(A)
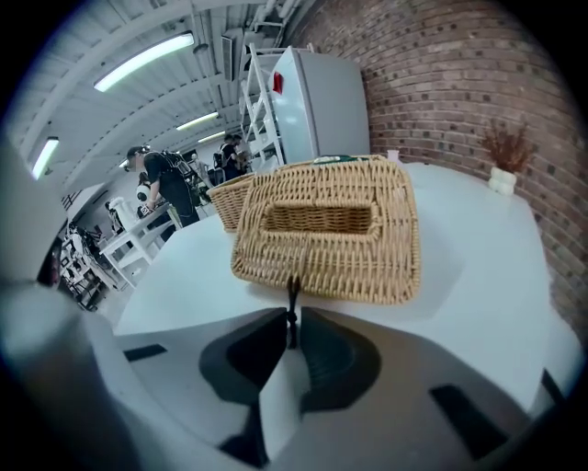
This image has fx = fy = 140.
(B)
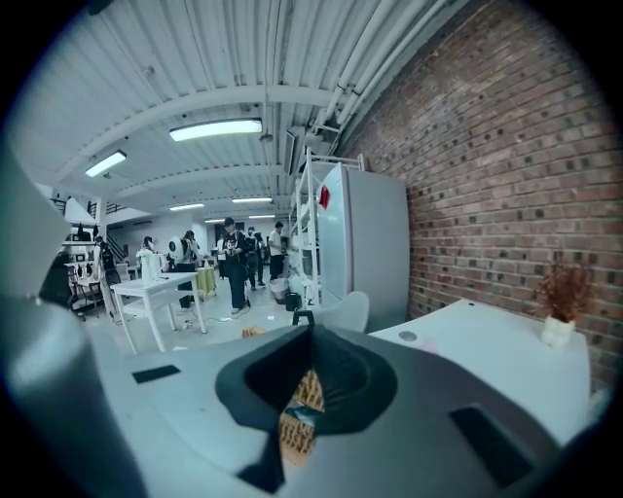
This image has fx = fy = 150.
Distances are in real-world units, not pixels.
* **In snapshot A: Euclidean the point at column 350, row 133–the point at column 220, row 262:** 112.9 centimetres
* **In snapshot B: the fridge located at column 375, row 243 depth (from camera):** 90.0 centimetres
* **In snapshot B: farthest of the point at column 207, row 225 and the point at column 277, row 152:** the point at column 207, row 225
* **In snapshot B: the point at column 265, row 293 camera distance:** 321.2 centimetres
